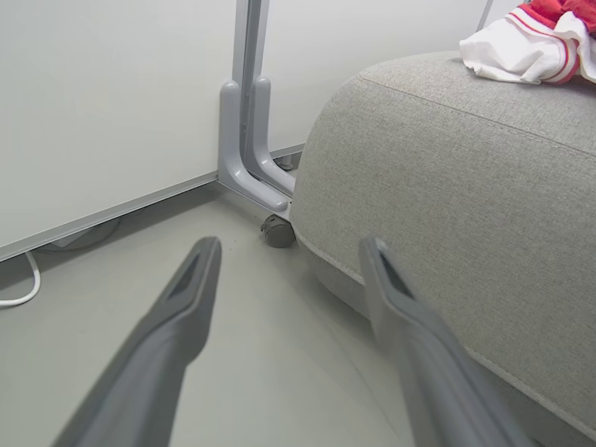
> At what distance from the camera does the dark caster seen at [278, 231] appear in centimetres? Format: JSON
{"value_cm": 65.1}
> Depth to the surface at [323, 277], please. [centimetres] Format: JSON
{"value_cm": 51.1}
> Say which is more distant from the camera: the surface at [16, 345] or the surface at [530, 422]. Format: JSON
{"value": "surface at [16, 345]"}
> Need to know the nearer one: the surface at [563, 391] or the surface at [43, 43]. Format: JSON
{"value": "surface at [563, 391]"}
